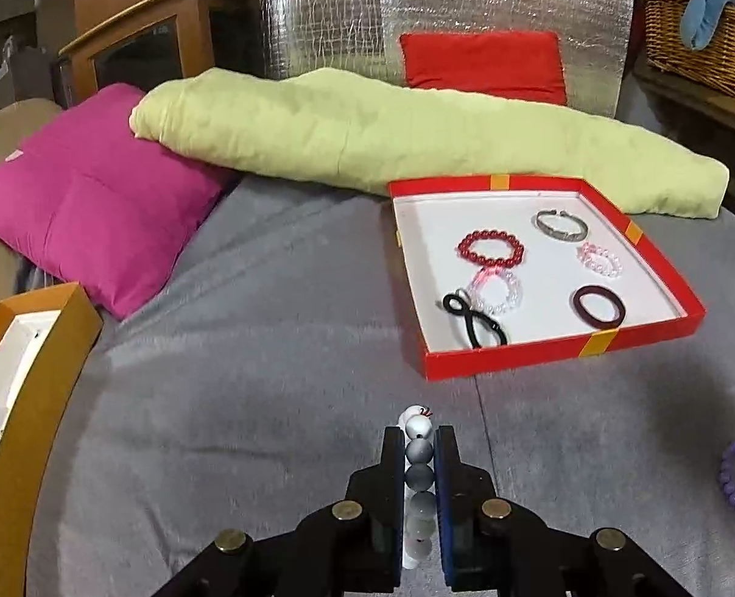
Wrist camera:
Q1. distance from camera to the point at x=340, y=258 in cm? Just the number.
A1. 36.6

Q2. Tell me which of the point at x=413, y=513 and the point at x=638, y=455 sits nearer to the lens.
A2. point at x=413, y=513

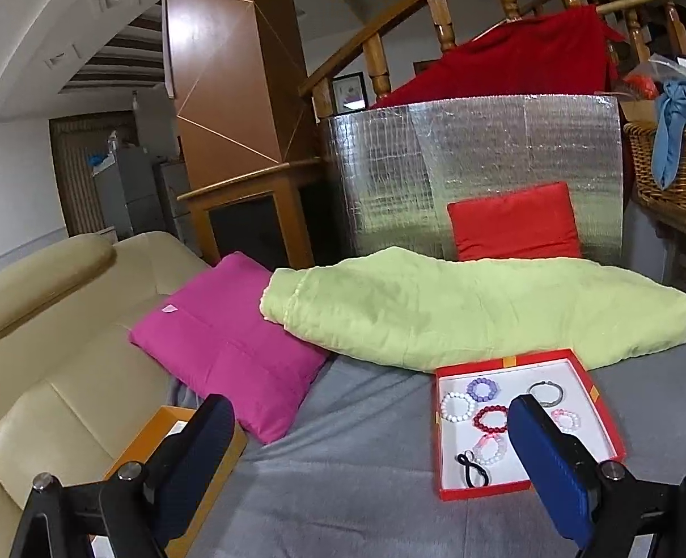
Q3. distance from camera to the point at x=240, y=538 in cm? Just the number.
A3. 37.4

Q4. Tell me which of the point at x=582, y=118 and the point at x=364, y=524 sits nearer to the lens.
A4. point at x=364, y=524

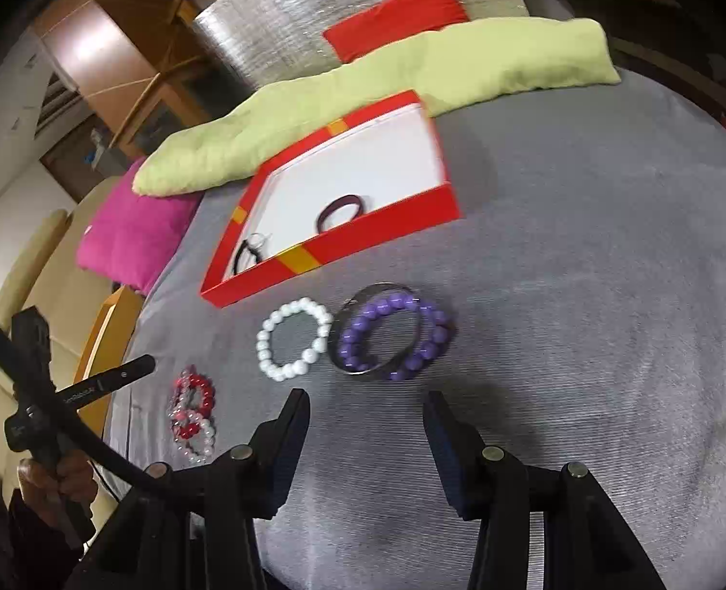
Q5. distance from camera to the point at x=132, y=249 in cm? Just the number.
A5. 47.7

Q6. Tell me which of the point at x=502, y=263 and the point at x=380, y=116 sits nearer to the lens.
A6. point at x=502, y=263

